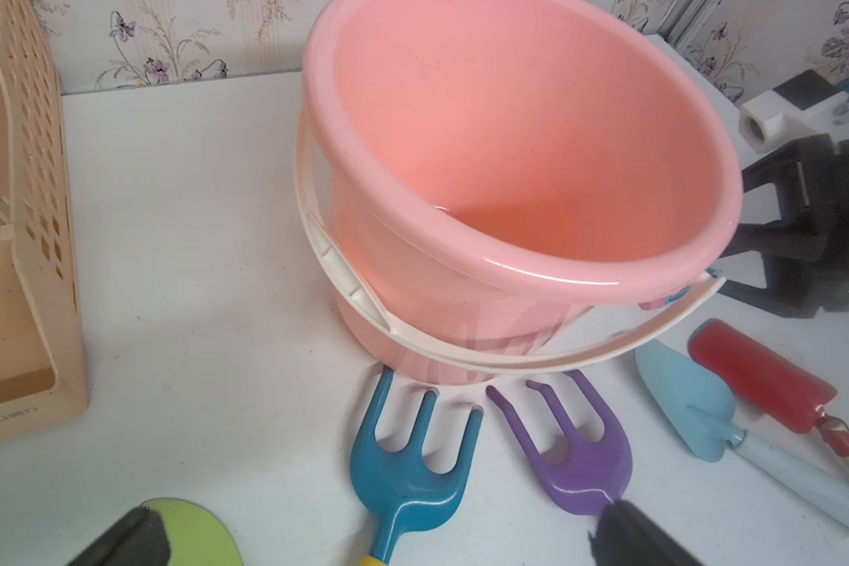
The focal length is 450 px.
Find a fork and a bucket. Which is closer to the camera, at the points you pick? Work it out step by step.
Fork: at (586, 482), depth ≈ 29.1 cm
Bucket: at (527, 150), depth ≈ 33.2 cm
Depths: 29.1 < 33.2
Answer: fork
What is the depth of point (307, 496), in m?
0.274
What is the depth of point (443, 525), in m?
0.280
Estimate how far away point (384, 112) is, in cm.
29.0
